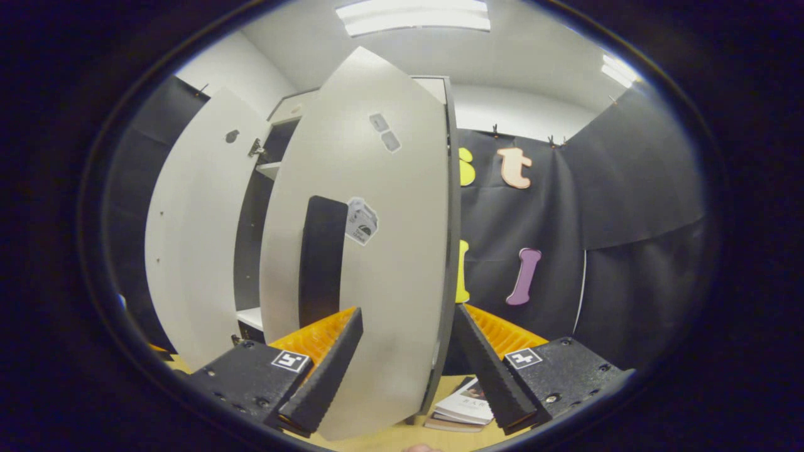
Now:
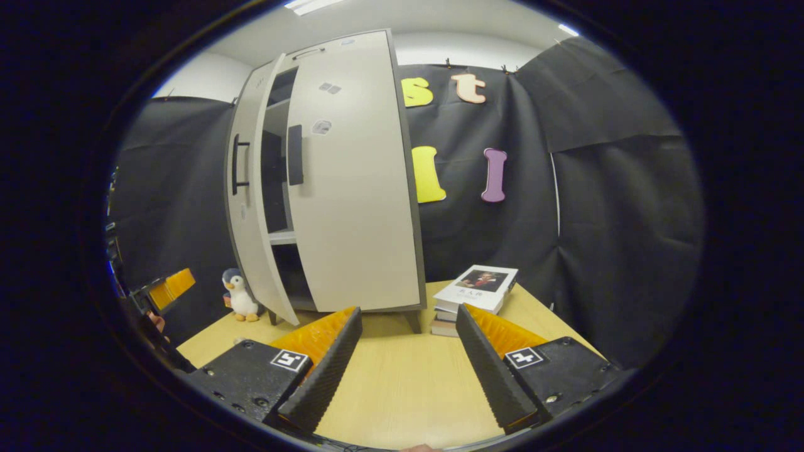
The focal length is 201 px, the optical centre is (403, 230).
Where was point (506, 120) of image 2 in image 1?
[547, 211]
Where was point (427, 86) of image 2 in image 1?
[470, 161]
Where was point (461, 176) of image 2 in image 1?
[489, 278]
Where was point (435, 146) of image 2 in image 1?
[468, 240]
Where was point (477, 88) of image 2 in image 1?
[523, 168]
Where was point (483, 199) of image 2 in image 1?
[507, 303]
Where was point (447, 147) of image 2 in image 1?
[481, 242]
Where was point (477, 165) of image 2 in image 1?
[508, 267]
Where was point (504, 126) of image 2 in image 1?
[543, 219]
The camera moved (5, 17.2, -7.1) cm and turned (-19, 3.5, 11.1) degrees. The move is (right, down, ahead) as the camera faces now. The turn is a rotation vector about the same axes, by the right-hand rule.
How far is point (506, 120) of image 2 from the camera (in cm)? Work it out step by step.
Match in image 1: (547, 211)
Lens distortion: too large to triangulate
Depth by eye: about 80.6 cm
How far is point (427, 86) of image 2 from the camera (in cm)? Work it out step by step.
Match in image 1: (470, 161)
Lens distortion: too large to triangulate
Depth by eye: about 81.4 cm
